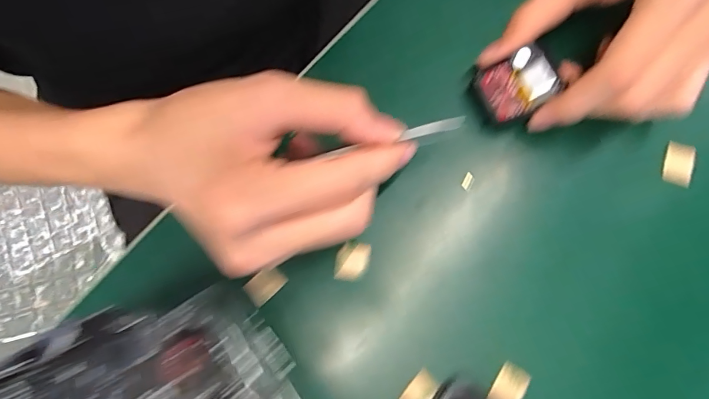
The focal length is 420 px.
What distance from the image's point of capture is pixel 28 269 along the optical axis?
0.934 meters

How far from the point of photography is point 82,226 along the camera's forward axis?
0.953 m

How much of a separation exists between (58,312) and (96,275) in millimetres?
118

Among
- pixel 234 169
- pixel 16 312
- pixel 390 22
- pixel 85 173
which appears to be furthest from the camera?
pixel 16 312

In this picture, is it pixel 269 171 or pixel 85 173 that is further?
pixel 85 173

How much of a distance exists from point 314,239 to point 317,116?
5.6 cm

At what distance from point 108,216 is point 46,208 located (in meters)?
0.146

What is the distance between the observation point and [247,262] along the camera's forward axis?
0.175 meters

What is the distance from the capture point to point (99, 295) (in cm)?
23.7

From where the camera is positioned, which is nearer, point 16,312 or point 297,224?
point 297,224

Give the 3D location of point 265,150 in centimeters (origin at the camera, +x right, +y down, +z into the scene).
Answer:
(-4.0, -2.2, 18.6)

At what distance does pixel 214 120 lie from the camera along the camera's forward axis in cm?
18.3

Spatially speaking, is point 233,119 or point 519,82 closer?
point 233,119

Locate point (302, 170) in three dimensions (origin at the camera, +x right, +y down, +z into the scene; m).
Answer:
(-0.022, -0.012, 0.176)

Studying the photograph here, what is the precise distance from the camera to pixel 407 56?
27.3cm

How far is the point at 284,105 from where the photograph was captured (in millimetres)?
188

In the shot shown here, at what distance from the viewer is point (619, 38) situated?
19.4 cm

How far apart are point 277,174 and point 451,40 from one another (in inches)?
6.23

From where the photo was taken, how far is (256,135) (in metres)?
0.185

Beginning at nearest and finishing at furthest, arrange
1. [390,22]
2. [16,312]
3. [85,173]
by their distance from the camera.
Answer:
[85,173]
[390,22]
[16,312]

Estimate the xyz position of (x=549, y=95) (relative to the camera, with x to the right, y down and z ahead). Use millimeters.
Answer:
(109, -59, 233)

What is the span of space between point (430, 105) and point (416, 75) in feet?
0.074

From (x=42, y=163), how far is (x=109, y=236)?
2.599 feet
